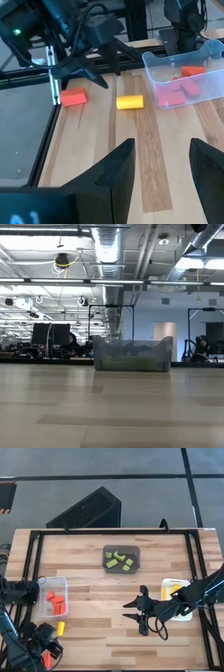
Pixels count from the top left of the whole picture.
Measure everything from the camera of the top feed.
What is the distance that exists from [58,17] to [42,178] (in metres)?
0.29

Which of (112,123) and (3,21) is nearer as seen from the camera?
(3,21)

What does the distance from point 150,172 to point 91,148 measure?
0.436ft

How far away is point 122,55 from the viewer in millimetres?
617

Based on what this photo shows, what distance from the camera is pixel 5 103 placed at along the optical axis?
213.8 centimetres

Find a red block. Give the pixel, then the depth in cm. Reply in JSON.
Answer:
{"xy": [73, 96], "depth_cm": 51.5}

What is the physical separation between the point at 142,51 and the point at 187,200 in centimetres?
47.2

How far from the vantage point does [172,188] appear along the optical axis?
31.7 centimetres

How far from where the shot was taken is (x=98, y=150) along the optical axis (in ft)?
1.35

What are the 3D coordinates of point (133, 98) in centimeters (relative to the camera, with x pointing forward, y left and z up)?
(46.2, -5.2, 3.2)

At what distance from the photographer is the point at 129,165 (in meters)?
0.08

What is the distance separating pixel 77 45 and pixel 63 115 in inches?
7.43

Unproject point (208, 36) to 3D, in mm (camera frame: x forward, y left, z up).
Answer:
(628, -320, 250)

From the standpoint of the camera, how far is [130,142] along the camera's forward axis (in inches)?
3.96

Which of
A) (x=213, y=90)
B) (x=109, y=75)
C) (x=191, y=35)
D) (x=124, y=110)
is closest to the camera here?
(x=213, y=90)

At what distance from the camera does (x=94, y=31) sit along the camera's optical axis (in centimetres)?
35.6

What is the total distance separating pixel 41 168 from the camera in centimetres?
41.0

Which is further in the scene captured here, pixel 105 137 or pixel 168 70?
pixel 168 70
